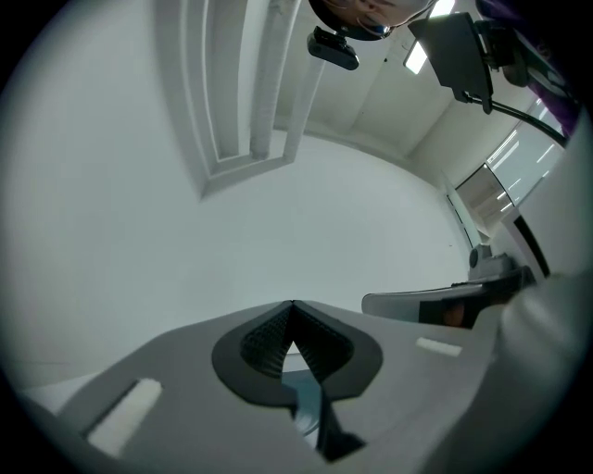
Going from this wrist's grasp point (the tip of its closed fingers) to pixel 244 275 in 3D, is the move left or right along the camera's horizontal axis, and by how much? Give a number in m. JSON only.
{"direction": "left", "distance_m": 0.236}

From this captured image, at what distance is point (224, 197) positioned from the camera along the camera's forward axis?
75.0cm

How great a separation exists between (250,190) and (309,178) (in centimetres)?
42.4

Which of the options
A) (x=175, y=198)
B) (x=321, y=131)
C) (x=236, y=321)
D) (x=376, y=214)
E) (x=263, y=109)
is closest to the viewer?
(x=236, y=321)

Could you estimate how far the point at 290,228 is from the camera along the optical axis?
73.7 cm

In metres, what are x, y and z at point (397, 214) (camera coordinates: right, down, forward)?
(0.816, -0.161, 0.976)

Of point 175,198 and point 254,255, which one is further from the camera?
point 254,255

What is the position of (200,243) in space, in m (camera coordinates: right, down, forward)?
(-0.460, 0.047, 0.600)

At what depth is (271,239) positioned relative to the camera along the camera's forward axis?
2.254 ft

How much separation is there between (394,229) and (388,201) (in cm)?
28.0

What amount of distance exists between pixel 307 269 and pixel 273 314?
22.88 inches

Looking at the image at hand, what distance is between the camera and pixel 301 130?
0.72 metres

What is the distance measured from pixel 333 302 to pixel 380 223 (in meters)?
0.64

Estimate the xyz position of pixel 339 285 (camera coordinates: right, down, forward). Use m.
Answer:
(0.216, 0.254, 0.647)

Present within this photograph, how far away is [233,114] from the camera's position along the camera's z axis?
0.58 m

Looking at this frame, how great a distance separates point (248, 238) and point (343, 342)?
65.8 centimetres

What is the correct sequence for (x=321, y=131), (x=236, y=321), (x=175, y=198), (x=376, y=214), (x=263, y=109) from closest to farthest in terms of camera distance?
(x=236, y=321) → (x=175, y=198) → (x=263, y=109) → (x=376, y=214) → (x=321, y=131)

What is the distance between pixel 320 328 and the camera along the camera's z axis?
0.256 feet

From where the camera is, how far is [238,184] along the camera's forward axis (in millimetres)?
811

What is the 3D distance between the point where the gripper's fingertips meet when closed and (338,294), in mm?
602

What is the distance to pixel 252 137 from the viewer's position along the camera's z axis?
717 mm

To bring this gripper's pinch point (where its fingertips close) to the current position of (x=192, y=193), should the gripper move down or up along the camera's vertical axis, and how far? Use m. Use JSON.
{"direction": "up", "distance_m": 0.246}

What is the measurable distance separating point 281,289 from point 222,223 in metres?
0.44

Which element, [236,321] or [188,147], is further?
[188,147]

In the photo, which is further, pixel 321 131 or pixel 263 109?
pixel 321 131

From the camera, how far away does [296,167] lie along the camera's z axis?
0.99 metres

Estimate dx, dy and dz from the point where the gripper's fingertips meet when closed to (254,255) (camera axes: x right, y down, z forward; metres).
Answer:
(-0.201, 0.044, 0.524)
